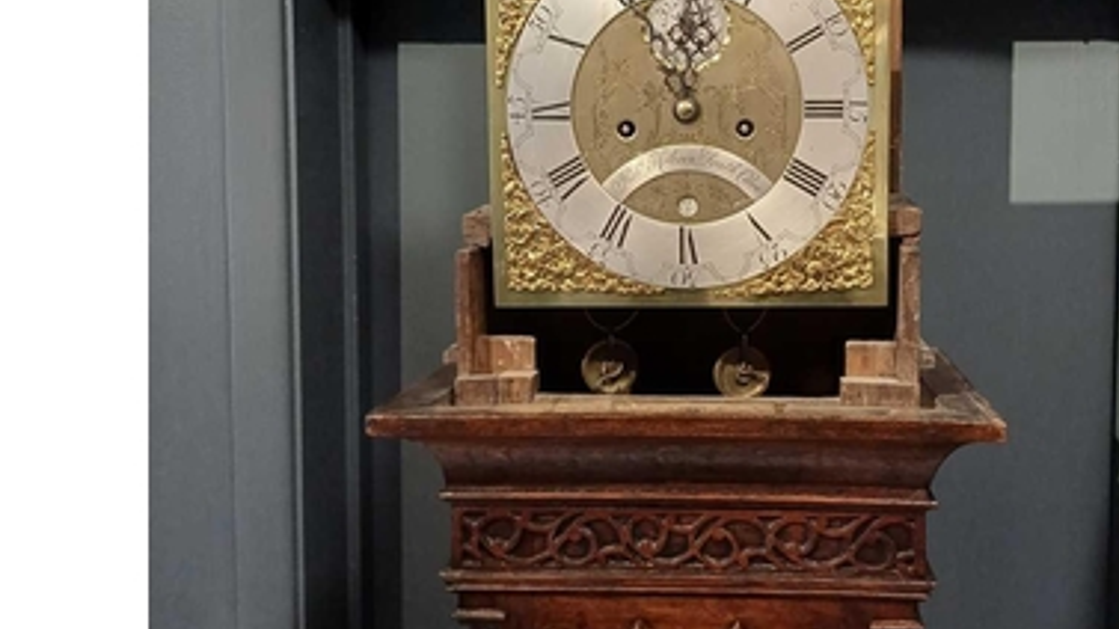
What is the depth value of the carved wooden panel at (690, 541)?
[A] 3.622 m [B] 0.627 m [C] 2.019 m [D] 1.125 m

D

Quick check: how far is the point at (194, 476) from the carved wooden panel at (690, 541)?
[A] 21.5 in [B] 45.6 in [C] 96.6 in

A

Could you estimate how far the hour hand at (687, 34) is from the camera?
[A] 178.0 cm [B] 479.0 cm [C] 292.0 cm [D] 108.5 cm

D

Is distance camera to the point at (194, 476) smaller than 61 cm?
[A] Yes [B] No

B

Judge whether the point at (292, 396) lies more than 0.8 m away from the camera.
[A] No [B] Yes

B

